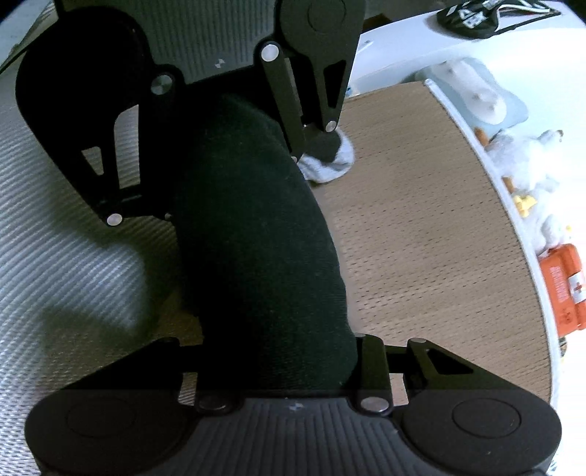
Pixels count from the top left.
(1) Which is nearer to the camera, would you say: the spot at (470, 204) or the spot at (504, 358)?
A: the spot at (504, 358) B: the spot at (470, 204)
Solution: A
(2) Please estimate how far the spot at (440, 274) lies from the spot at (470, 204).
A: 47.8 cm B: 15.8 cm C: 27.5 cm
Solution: B
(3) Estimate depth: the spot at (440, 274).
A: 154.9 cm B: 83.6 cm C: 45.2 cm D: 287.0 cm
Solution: C
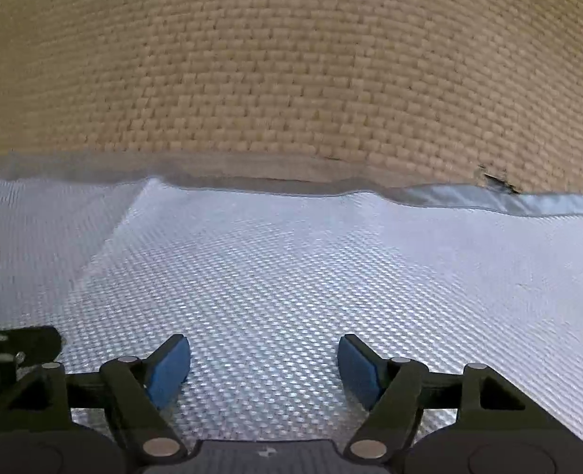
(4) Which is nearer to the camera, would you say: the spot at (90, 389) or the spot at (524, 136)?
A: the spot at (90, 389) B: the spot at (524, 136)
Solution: A
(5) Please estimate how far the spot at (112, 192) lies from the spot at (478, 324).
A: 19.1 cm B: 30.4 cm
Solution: B
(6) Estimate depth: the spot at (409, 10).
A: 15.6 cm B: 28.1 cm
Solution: B
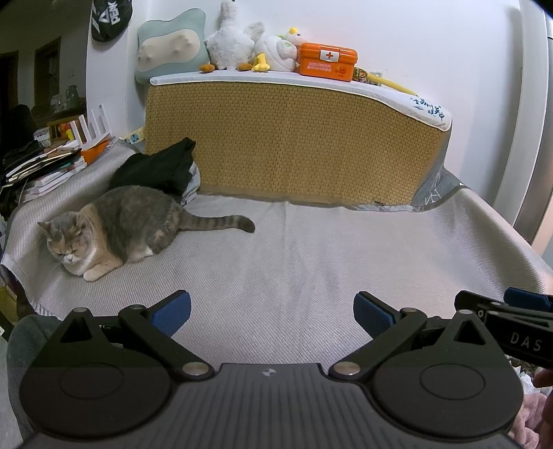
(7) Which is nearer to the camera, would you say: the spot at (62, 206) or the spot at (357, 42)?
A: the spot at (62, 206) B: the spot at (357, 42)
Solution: A
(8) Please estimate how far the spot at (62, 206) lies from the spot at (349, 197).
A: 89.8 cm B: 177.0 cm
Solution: A
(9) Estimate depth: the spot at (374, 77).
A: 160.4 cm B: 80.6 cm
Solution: B
